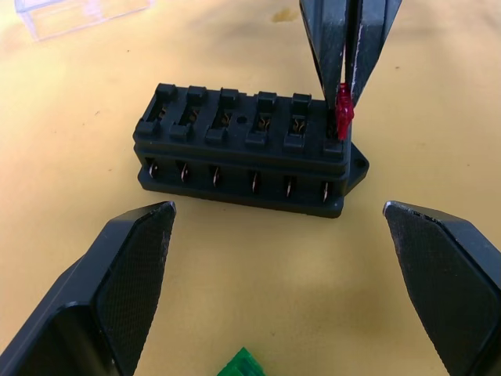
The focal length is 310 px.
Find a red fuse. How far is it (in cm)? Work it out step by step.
Position in the image: (342, 119)
Endpoints: (344, 82), (344, 139)
Size in the image = 139 - 82 = 57 px
True size ≈ 2.1 cm
Depth = focal length * true size / size in the image = 310 * 2.1 / 57 = 11.4 cm
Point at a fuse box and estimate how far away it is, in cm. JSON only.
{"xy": [246, 149], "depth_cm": 11.8}
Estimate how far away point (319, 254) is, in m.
0.116
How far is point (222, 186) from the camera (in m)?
0.130
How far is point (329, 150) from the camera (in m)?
0.108
